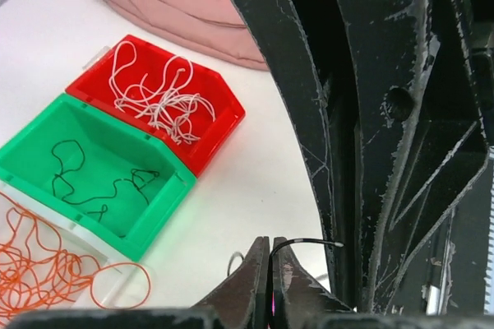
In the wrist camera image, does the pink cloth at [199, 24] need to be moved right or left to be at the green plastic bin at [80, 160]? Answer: left
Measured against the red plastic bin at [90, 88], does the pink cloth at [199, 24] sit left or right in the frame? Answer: right
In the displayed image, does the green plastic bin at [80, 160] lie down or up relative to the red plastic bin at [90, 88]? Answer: down
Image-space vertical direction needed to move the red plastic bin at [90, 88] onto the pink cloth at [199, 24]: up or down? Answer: up
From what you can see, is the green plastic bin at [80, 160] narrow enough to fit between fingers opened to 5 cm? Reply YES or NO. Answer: NO
